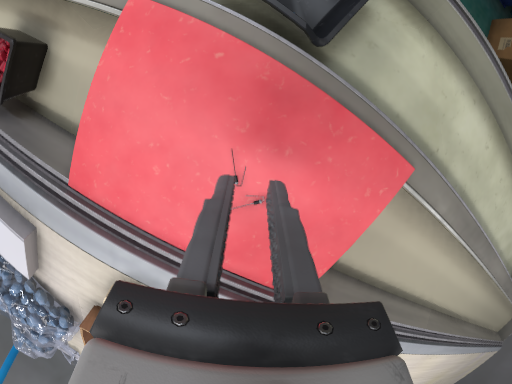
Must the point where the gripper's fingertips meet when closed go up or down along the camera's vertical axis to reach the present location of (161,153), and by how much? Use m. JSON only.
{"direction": "up", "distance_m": 0.034}

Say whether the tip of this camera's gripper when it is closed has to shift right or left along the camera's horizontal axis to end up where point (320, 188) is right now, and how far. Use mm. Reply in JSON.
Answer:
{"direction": "right", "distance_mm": 66}

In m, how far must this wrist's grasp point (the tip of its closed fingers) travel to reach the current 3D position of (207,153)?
0.068

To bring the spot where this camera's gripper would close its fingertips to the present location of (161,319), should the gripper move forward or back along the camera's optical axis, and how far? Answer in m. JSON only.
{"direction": "back", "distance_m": 0.118}

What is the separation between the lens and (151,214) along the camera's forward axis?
24.2 centimetres

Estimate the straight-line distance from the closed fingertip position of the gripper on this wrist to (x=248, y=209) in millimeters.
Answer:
73

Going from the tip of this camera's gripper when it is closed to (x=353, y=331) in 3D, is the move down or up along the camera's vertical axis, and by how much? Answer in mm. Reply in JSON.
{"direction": "down", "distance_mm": 39}

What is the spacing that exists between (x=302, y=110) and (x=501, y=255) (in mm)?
739

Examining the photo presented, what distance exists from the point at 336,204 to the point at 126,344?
22.6 cm

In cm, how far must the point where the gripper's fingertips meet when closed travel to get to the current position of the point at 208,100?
8.7

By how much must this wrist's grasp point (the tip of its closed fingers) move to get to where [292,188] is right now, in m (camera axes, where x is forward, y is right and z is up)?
(0.060, 0.038, 0.001)

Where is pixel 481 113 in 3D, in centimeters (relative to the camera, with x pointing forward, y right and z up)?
(25.6, 37.1, 12.9)

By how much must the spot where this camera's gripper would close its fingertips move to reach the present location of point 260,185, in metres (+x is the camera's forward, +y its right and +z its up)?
(0.059, 0.008, 0.004)

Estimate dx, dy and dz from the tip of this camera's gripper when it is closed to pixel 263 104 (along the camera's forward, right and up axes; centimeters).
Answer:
(2.5, 1.0, 7.1)

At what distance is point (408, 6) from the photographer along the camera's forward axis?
0.200m

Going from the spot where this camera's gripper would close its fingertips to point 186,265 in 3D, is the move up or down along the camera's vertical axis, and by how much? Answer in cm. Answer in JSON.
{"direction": "down", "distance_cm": 2.9}

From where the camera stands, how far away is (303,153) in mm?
213

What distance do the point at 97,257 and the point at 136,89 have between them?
0.656 ft

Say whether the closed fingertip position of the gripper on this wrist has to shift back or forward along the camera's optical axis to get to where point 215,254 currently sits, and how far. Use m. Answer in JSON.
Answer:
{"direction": "back", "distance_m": 0.078}

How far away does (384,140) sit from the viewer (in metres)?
0.206
